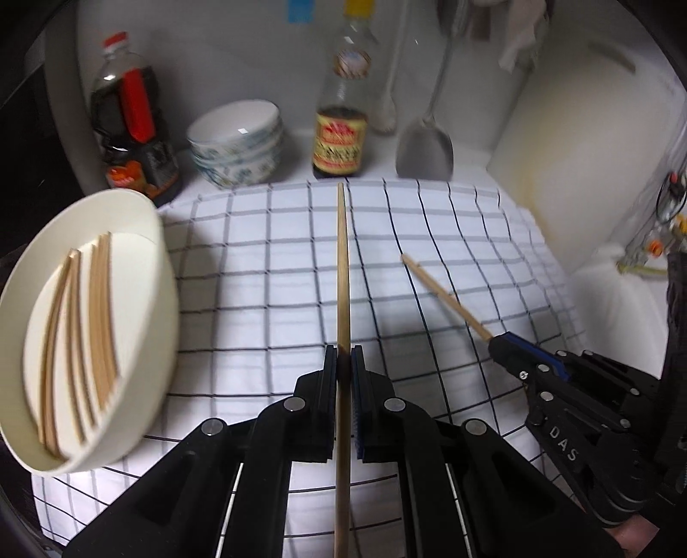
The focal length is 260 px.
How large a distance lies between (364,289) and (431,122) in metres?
0.268

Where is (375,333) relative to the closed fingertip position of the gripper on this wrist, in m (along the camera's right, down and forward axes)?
(0.028, 0.006, 0.096)

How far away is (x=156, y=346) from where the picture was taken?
14.0 cm

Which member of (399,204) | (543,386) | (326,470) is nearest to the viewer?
(543,386)

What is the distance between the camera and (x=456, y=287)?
0.265 m

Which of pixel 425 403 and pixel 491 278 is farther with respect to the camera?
pixel 491 278

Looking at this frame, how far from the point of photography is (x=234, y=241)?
0.263 metres

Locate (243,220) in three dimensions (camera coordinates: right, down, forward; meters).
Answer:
(-0.111, -0.074, 0.271)

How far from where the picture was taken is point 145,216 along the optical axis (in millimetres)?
194

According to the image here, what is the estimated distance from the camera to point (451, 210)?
0.323 meters

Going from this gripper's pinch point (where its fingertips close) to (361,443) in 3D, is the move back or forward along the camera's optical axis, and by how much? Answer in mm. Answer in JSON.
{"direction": "back", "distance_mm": 61}

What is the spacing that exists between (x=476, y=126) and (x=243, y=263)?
1.495 feet

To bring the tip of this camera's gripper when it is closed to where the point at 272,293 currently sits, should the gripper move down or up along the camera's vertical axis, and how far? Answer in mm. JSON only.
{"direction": "up", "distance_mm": 29}

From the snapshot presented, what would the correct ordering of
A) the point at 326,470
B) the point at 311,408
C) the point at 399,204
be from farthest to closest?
1. the point at 399,204
2. the point at 326,470
3. the point at 311,408

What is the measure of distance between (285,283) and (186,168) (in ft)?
0.909

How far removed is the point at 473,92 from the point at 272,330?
0.470 meters

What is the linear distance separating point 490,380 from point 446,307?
0.281 ft

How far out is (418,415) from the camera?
0.072 metres

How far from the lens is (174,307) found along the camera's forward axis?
18.5 cm

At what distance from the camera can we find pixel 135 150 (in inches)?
8.21

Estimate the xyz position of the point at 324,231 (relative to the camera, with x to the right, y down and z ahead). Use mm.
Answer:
(-21, -60, 283)

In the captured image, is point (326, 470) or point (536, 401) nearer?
point (536, 401)

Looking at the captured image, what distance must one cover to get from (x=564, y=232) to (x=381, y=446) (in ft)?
1.417

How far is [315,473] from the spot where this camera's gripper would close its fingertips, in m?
0.106

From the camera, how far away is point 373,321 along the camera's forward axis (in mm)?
233

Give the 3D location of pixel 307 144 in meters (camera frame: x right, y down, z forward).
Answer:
(-0.056, -0.219, 0.359)

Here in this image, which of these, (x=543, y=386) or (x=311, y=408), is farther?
(x=543, y=386)
